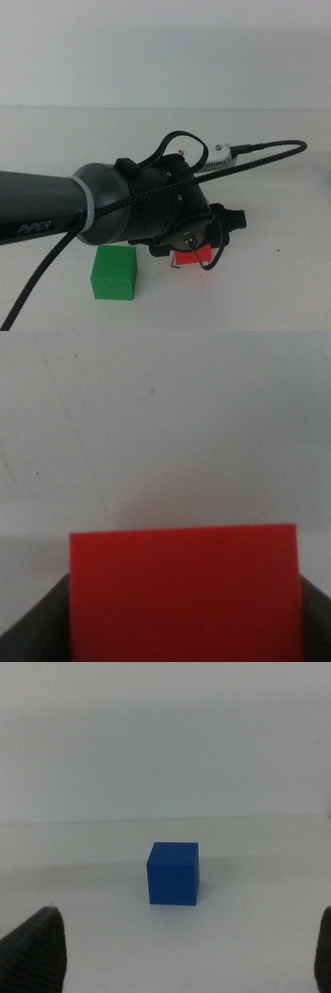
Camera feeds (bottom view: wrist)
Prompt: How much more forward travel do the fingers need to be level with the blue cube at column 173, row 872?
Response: Around 28.3 centimetres.

